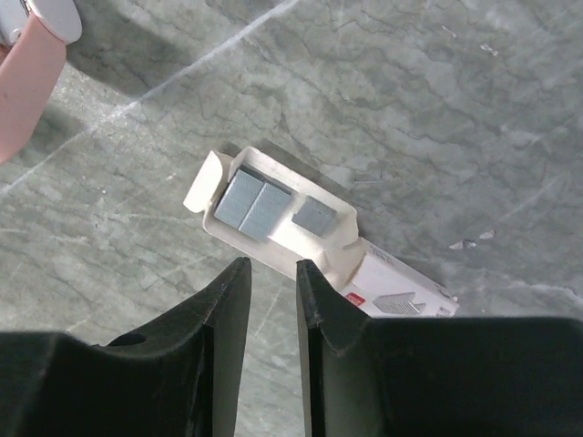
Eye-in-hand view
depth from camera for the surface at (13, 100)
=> 10.9 centimetres
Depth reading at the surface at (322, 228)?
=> 17.8 centimetres
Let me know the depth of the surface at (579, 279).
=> 19.0 centimetres
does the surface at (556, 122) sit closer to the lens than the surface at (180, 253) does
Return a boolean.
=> True
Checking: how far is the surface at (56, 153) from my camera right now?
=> 17.4 centimetres
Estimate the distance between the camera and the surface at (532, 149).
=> 16.5 centimetres
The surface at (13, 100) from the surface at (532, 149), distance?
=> 18.8 centimetres
